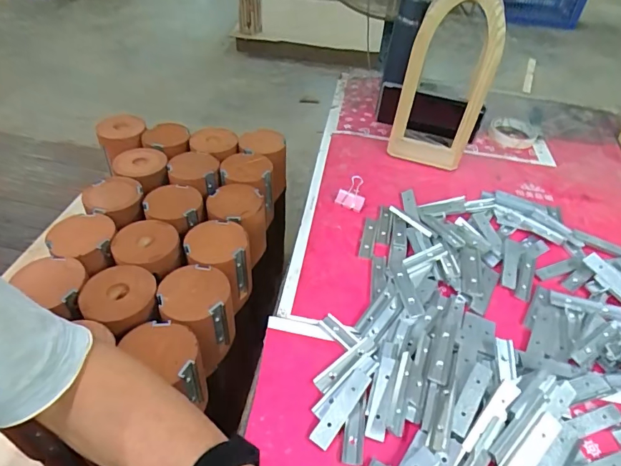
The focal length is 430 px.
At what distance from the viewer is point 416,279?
519 mm

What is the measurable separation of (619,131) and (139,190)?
931 mm

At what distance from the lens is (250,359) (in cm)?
55.3

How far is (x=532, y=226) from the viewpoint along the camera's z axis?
62.9 centimetres

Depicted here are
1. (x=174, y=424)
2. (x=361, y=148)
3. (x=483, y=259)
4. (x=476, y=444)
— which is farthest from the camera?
(x=361, y=148)

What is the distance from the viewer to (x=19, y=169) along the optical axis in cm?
160.2

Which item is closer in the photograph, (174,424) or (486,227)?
(174,424)

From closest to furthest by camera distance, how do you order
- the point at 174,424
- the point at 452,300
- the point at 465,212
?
the point at 174,424 < the point at 452,300 < the point at 465,212

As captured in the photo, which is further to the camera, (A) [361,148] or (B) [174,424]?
(A) [361,148]

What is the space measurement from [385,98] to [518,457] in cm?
55.1

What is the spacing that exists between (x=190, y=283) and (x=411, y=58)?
16.88 inches

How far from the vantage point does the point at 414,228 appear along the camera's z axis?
584 millimetres

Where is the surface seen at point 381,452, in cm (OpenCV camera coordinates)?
(6.4, 19.7, 38.2)

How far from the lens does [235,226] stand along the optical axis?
21.40 inches

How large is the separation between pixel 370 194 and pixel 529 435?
37.2 cm

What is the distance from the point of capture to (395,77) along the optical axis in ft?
2.27

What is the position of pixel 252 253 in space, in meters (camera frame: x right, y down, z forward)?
(-0.081, 0.029, 0.598)

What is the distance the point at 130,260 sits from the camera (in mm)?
499

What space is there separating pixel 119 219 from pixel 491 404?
484 mm

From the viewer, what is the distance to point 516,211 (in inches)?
25.36

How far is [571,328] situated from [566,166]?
39.2 centimetres

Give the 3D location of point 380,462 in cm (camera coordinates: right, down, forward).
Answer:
(6.2, 20.1, 37.4)

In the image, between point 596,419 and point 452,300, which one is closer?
point 596,419
